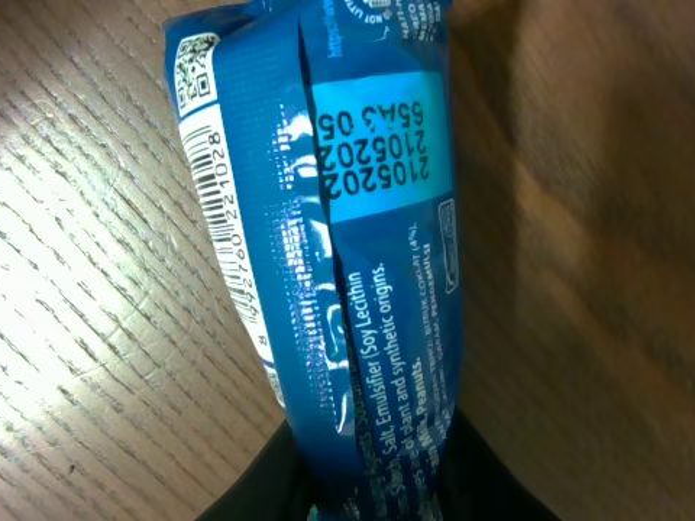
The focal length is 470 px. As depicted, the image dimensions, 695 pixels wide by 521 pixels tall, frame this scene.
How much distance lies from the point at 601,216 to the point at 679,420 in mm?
60

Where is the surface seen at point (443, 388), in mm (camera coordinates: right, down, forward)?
(16, 21, 76)

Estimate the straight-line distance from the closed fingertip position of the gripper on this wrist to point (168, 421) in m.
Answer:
0.052

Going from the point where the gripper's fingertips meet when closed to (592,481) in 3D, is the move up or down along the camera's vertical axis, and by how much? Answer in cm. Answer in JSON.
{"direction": "down", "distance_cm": 2.4}

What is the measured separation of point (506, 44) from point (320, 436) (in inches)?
3.54

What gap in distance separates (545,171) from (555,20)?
0.033 metres

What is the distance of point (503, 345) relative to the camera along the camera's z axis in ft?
0.375

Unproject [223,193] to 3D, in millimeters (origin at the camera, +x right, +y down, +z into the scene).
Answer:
(-18, -10, 70)

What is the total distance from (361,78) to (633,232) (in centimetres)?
8.5

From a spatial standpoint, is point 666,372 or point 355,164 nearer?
point 355,164

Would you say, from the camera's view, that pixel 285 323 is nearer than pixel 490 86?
Yes

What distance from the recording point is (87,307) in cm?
11.0

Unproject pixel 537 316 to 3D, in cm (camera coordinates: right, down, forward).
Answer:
(4.7, 1.4, 11.3)

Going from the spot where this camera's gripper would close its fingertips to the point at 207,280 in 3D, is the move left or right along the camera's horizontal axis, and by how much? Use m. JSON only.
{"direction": "left", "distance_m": 0.036}

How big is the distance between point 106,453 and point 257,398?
0.128 feet

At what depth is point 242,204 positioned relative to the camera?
0.223 ft

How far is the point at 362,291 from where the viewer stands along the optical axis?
2.65 inches

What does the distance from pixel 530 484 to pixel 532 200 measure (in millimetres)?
74

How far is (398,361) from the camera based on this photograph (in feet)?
0.231

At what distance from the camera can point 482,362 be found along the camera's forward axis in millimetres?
115

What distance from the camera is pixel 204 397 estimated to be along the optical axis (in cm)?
11.4

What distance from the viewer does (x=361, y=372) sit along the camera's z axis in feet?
0.228

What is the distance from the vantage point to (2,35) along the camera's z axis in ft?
0.327

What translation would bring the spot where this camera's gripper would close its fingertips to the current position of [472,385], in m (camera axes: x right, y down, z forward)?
(0.027, -0.003, 0.021)

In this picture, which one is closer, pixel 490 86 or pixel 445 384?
pixel 445 384
